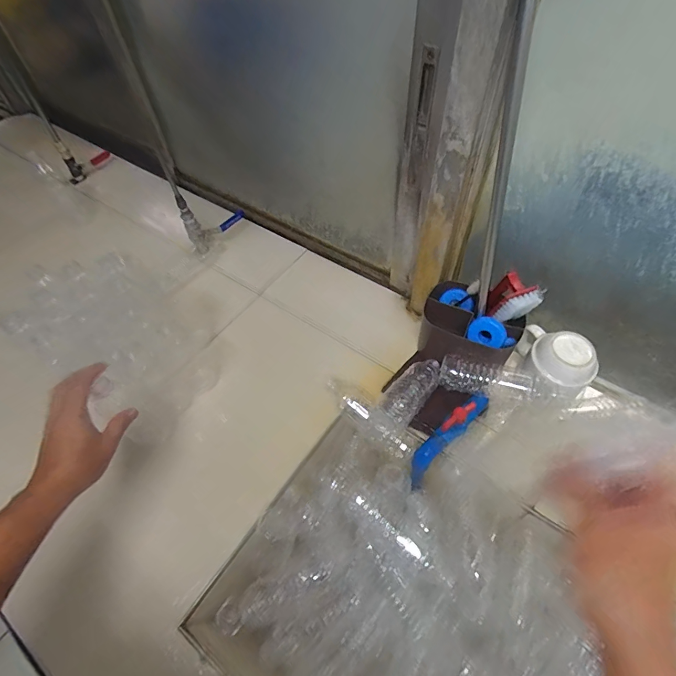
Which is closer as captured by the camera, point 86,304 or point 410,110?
point 410,110

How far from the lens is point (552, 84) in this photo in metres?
0.428

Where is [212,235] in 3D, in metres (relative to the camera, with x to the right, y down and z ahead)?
(-0.269, -0.219, 0.848)

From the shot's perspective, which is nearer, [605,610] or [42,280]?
[605,610]

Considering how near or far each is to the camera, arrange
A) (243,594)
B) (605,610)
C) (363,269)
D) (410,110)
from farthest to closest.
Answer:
1. (363,269)
2. (243,594)
3. (410,110)
4. (605,610)

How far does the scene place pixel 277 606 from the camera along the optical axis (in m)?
0.580

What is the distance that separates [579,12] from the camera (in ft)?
1.270

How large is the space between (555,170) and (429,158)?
16.1 centimetres

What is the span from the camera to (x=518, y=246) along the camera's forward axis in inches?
23.03

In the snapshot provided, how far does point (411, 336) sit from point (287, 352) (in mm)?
242

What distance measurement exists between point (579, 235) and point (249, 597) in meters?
0.692

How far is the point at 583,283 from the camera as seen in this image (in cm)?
56.8

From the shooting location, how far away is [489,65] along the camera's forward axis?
416mm

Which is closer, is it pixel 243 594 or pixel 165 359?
pixel 243 594

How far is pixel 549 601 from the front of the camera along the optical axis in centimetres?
51.6

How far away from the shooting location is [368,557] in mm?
585

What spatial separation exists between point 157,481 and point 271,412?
8.37 inches

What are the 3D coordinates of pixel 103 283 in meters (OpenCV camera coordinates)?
(-0.395, -0.093, 0.668)

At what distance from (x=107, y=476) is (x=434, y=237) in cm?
62.1

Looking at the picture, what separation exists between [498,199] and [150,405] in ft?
1.977

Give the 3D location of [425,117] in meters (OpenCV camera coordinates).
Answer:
(0.116, -0.293, 0.528)

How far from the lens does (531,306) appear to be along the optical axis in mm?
589

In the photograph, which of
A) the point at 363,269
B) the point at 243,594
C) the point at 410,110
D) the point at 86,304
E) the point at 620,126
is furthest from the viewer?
the point at 363,269
